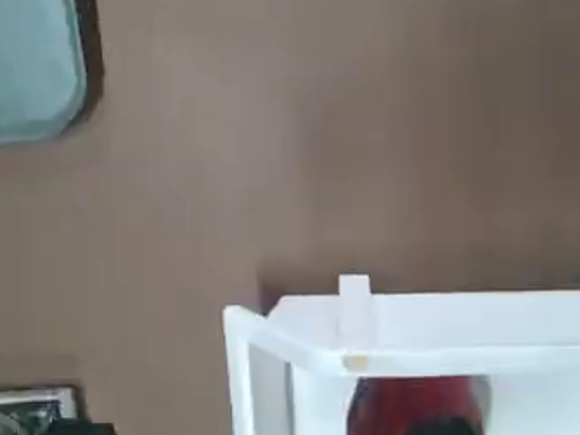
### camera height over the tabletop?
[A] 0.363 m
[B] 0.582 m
A

